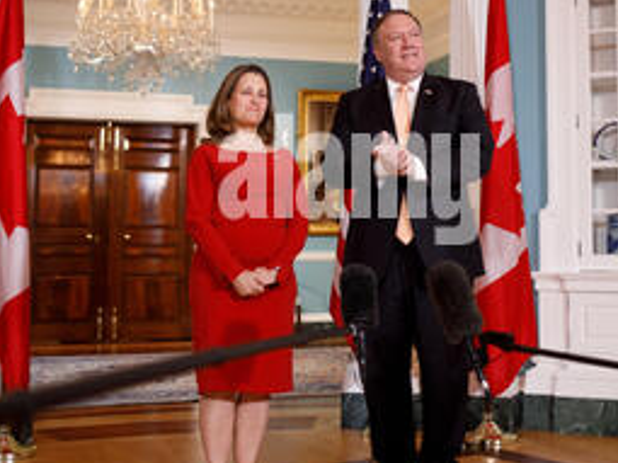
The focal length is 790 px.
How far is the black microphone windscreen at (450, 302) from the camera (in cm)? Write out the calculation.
Edge pixels: (442, 260), (468, 339)
True size parallel to the image plane ≈ 20.0 cm
Size in pixels = sqrt((468 - 442)^2 + (339 - 260)^2) = 83 px
Depth = focal length * true size / size in pixels = 790 * 20.0 / 83 = 190.4 cm
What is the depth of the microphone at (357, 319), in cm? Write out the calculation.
Edge pixels: (363, 264), (363, 389)
True size parallel to the image plane ≈ 30.7 cm
Size in pixels = 389 - 264 = 125 px
Depth = focal length * true size / size in pixels = 790 * 30.7 / 125 = 194.0 cm
